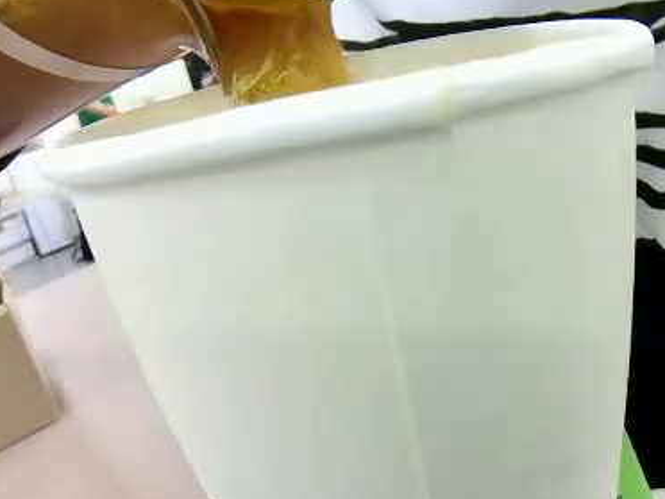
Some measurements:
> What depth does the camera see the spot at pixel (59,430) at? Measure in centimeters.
40.6 centimeters
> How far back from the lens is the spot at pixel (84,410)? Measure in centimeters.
42.5 centimeters
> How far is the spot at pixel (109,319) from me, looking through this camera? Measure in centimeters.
59.4 centimeters
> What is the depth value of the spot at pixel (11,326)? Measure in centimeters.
39.8 centimeters
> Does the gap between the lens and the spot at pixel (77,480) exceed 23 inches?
No
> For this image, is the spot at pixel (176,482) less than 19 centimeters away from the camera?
No
